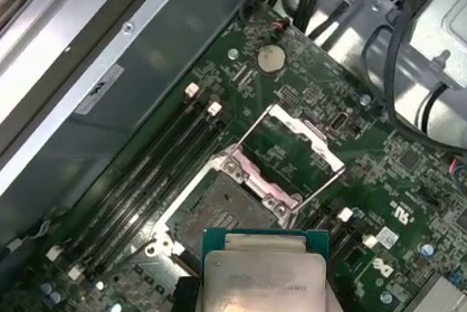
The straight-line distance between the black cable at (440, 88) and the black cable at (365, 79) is 54 millimeters.
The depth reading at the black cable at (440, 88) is 324 millimeters.
